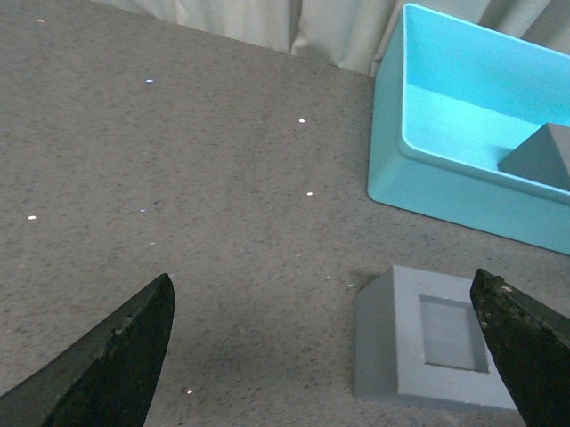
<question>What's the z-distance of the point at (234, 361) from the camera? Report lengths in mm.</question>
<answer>Somewhere near 290 millimetres.</answer>
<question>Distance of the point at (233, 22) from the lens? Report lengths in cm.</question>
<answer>Close to 47.7 centimetres.</answer>
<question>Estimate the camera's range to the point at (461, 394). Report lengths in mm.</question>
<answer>I'd estimate 233 millimetres.</answer>
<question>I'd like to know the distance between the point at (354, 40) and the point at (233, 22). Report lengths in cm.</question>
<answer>It's about 16.5 centimetres.</answer>
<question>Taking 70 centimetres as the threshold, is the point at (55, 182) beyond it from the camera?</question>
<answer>no</answer>
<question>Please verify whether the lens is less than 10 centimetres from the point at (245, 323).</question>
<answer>no</answer>
